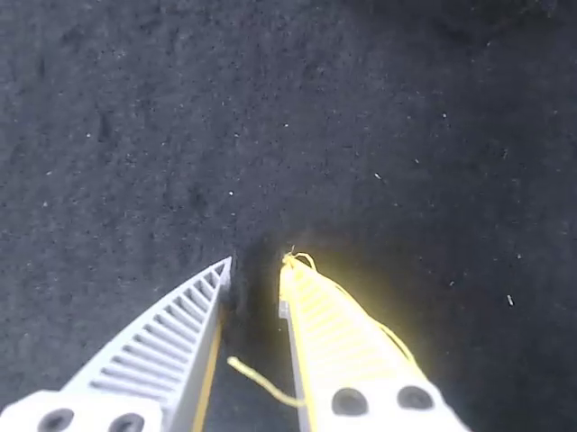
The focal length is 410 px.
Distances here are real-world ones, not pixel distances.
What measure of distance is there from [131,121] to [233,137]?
35mm

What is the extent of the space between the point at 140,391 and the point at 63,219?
0.083 metres

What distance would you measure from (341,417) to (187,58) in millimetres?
119

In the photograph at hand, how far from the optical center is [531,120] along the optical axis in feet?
0.454

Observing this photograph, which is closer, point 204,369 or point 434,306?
point 204,369

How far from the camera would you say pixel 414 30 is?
140 millimetres

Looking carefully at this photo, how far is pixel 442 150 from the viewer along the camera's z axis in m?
0.138

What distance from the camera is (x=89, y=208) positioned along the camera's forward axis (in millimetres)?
138

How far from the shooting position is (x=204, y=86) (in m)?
0.139

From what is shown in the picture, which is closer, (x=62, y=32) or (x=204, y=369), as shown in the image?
(x=204, y=369)

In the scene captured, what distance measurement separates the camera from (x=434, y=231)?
137 mm

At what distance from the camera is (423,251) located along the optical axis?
0.136 m

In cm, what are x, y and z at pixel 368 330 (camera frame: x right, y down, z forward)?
(2.0, 2.7, 9.2)

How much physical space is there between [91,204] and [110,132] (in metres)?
0.025

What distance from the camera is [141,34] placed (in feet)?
0.460

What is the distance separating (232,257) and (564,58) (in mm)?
132

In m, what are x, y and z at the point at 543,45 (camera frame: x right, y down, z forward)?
(0.091, -0.057, 0.140)

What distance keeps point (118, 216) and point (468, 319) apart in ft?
0.397

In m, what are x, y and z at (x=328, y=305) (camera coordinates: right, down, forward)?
(0.013, 0.024, 0.104)

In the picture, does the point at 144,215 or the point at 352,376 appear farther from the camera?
the point at 144,215

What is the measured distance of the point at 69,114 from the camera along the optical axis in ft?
0.457
